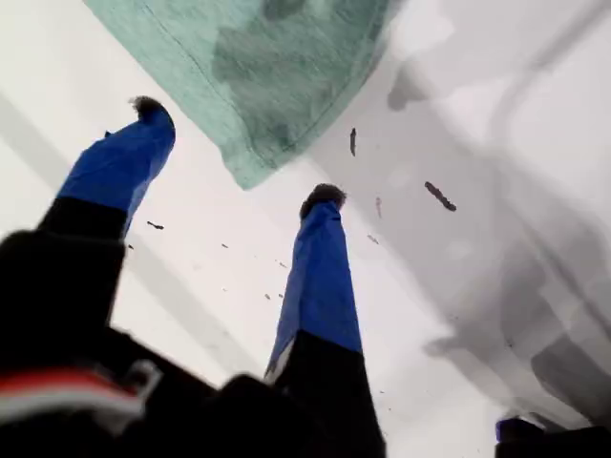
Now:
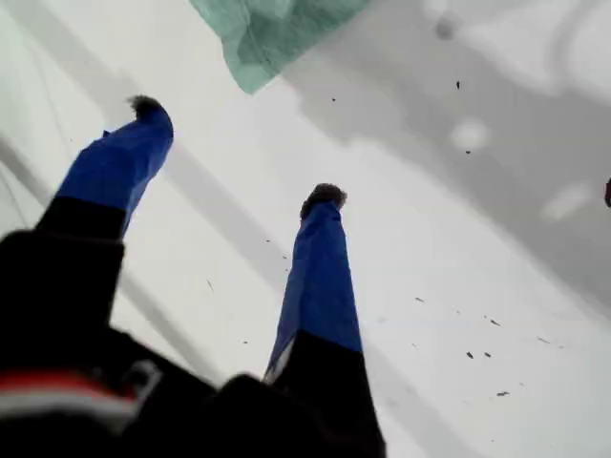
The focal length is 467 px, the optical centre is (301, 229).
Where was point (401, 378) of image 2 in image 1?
[223, 319]
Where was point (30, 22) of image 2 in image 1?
out of view
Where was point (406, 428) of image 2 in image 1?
[232, 367]
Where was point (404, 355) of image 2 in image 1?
[223, 296]
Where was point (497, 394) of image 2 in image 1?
hidden
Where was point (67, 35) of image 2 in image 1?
out of view
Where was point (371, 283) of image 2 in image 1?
[190, 227]
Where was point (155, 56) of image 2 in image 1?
out of view
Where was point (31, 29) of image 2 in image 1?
out of view
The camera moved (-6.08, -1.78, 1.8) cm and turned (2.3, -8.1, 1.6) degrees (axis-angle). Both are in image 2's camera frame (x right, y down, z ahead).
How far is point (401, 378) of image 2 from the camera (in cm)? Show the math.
In image 1: (223, 319)
Lens distortion: small
Without the rotation = (223, 319) rotated by (-2.3, 8.1, -1.6) degrees = (292, 339)
Shift in x = 292 - 401 = -109 px
Pixels from centre = 292 - 301 = -9 px
Depth = (focal length · move right - pixels from centre · move ahead) / shift = (467 · (-6.08) - (-9) · 1.8) / (-109) = (-2839.36 - (-16.2)) / (-109) = -2823.16 / (-109) = 25.9 cm
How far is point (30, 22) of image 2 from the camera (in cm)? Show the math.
In image 1: out of view, so can't triangulate
Estimated depth ≈ 29.5 cm
